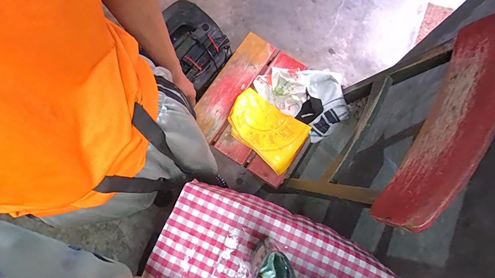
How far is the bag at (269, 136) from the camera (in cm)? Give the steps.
Edge pixels: (231, 108), (297, 151)
True size ≈ 24.7 cm
Apparent size = √((297 − 231)² + (151 − 108)²) = 79 px
Focal length ≈ 260 px
Depth = focal length × true size ÷ apparent size = 260 × 24.7 ÷ 79 = 81.3 cm
